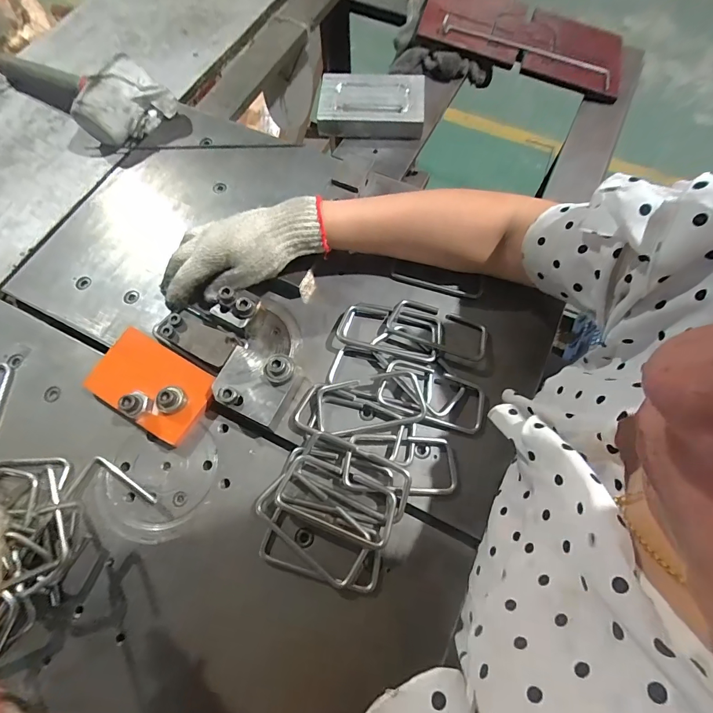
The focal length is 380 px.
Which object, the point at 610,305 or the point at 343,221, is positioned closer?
the point at 610,305

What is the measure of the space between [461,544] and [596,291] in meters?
0.247

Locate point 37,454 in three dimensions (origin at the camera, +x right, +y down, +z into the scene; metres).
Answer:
(-0.314, 0.097, 0.374)

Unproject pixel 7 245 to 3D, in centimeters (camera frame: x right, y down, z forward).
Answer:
(-43.5, -13.8, 47.4)

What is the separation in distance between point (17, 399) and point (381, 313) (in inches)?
15.47

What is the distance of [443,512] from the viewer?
350 millimetres

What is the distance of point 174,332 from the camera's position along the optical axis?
0.397 m

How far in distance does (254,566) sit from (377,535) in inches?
4.40

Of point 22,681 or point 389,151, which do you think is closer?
point 22,681

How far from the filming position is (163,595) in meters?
0.328

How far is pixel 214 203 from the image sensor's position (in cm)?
49.0

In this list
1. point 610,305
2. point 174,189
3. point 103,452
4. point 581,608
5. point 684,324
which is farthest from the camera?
point 174,189

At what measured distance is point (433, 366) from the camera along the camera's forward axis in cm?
40.0

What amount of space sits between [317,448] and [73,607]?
245 mm

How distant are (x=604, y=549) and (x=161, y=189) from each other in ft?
1.920

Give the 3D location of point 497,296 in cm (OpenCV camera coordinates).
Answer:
(15.9, -6.8, 43.0)

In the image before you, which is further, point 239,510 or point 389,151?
point 389,151

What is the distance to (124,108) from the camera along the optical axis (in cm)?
50.4

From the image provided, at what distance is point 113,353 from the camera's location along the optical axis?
40.0 cm

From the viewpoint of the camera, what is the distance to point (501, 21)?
2.046 ft

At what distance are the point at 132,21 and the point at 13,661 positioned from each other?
0.895 meters

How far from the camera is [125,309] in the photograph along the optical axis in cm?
43.5

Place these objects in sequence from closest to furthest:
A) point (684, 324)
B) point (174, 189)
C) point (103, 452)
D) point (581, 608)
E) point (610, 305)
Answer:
point (581, 608) → point (684, 324) → point (610, 305) → point (103, 452) → point (174, 189)
